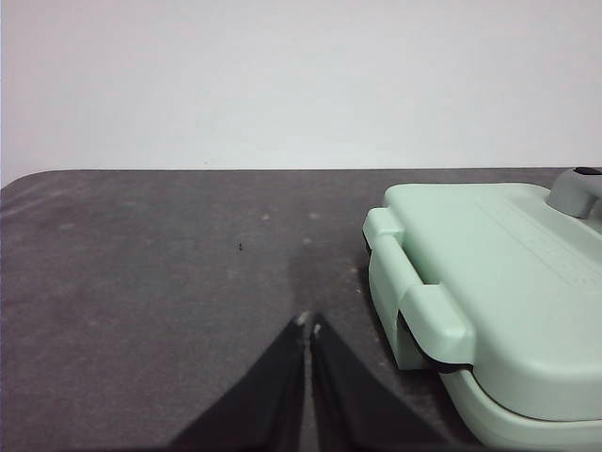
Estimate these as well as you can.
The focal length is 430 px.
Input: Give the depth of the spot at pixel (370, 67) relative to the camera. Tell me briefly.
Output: The spot at pixel (370, 67) has a depth from the camera of 68.0 cm.
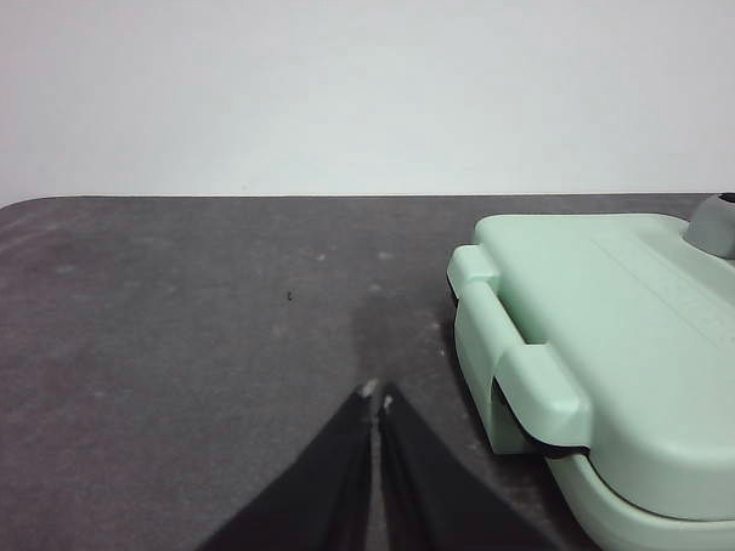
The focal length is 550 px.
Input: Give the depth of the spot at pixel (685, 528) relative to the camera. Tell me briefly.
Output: The spot at pixel (685, 528) has a depth from the camera of 20.6 cm.
